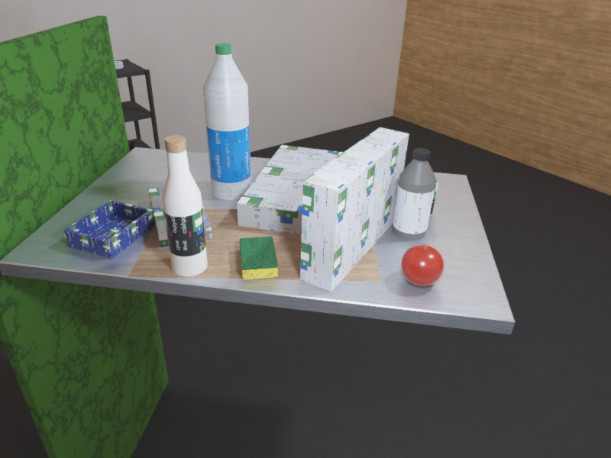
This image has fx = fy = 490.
nearest pick (point (x=483, y=452), the tray at (x=108, y=227)) ... The tray at (x=108, y=227)
the tray at (x=108, y=227) to the bottle at (x=414, y=198) dist ... 58.1 centimeters
closest to lens, point (x=88, y=398) or the sponge at (x=258, y=258) ... The sponge at (x=258, y=258)
the bottle at (x=414, y=198) depth from viewpoint ... 88.3 centimeters
